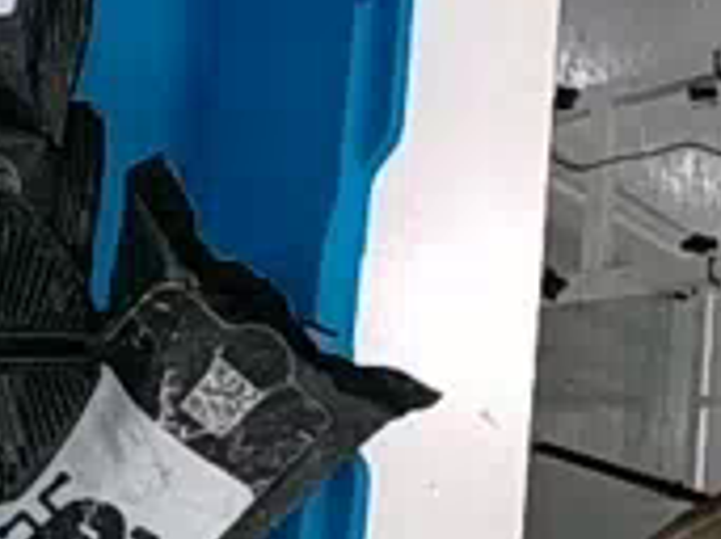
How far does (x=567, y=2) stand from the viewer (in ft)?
6.472

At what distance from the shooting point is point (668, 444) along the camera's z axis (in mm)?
2096

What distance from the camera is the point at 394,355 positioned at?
1.172 ft

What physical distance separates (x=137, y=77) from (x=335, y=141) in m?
0.072

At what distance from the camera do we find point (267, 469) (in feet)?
0.614

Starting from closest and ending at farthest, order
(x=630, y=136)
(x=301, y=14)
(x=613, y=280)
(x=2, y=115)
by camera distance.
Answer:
(x=2, y=115) < (x=301, y=14) < (x=613, y=280) < (x=630, y=136)

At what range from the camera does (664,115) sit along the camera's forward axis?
2.211 m

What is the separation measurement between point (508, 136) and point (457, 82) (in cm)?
4.0

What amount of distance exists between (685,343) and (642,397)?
0.822 feet

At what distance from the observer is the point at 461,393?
383 millimetres

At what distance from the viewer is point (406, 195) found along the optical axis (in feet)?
1.220

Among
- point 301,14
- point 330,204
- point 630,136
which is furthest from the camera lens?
point 630,136

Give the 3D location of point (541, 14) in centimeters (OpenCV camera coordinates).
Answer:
(8.9, -12.4, 45.4)

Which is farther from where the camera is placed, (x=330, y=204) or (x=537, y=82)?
(x=537, y=82)

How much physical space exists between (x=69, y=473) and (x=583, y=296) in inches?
41.71

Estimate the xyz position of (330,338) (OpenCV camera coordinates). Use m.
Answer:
(-0.008, 0.018, 0.238)

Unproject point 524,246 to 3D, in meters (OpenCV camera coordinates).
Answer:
(0.077, -0.010, 0.427)

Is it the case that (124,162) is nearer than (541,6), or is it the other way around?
(124,162)

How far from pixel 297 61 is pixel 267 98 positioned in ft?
0.046

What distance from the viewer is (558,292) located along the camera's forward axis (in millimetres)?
1186

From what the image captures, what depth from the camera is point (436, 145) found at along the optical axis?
388 millimetres

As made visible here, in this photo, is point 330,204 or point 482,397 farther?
point 482,397

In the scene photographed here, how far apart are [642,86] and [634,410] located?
3.340ft
